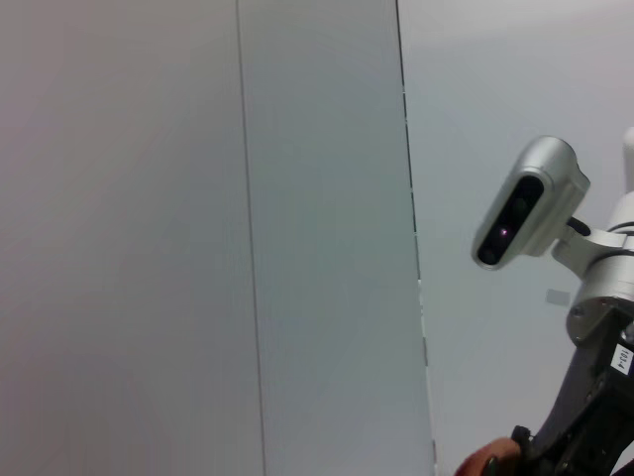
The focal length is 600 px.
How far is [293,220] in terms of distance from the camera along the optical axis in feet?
2.268

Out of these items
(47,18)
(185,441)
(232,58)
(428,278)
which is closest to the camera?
(47,18)

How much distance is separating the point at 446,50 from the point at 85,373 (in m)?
0.730

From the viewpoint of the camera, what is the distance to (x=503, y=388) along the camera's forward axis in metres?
0.887

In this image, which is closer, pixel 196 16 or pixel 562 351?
pixel 196 16

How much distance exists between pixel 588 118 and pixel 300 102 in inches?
16.01

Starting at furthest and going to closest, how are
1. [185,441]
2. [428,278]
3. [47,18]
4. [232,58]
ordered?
[428,278] > [232,58] > [185,441] > [47,18]

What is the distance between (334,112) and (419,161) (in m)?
0.225

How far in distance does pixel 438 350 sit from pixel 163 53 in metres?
0.614

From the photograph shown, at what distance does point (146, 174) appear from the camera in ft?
1.698

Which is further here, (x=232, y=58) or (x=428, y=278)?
(x=428, y=278)

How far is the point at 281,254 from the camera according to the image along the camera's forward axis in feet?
2.184

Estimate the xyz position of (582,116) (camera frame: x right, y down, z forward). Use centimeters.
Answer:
(37.4, -17.1, 83.7)

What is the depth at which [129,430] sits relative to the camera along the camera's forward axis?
1.567ft

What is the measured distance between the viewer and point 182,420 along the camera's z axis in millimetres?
523

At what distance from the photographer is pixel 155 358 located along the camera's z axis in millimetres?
506

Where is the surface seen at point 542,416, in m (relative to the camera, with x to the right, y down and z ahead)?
(0.326, 0.248, 0.856)

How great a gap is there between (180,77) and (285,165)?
0.168 metres

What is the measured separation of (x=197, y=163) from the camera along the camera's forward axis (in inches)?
22.49

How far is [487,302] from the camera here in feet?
2.960

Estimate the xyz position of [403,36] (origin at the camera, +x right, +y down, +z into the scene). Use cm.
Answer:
(15.0, -32.9, 97.5)

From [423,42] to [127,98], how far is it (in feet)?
1.936
